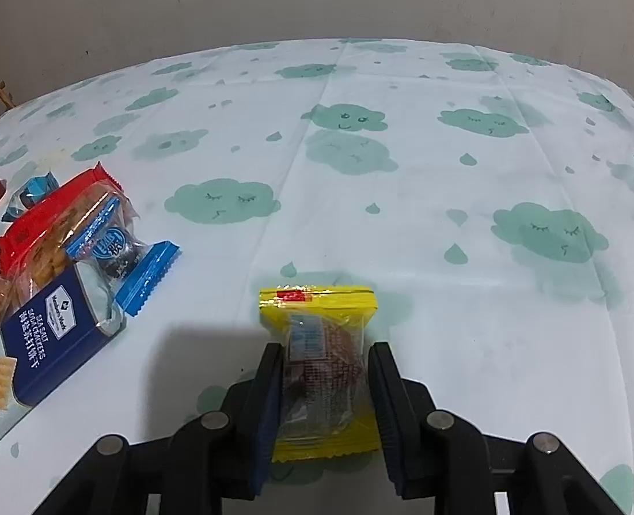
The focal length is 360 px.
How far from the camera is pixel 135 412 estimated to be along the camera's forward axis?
0.119 m

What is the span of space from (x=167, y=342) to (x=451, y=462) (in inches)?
4.81

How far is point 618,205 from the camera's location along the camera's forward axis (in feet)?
0.552

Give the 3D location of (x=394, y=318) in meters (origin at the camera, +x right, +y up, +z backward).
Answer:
(0.031, -0.025, -0.139)

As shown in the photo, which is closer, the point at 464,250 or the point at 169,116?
the point at 464,250

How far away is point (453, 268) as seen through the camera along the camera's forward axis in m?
0.152

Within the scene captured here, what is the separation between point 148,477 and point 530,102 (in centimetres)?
36.8

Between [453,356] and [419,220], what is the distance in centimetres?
7.5

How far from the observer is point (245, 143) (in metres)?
0.240

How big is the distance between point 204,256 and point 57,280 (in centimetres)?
8.3

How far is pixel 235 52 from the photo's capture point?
423 mm

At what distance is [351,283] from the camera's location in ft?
0.500

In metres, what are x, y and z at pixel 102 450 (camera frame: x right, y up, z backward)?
(-0.050, -0.044, -0.062)

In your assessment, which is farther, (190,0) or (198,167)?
(190,0)

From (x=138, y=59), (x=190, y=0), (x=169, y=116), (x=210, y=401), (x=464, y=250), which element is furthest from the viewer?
(x=138, y=59)

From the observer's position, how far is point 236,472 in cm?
6.6

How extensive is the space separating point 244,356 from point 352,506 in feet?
0.229

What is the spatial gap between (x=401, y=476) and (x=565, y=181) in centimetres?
21.2

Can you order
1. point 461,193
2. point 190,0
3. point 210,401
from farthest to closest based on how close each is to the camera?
1. point 190,0
2. point 461,193
3. point 210,401

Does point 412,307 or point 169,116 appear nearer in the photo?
point 412,307

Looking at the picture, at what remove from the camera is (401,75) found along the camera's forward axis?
306mm

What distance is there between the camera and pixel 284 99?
11.24 inches

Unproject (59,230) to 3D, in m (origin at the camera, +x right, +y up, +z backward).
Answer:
(-0.154, 0.016, -0.170)
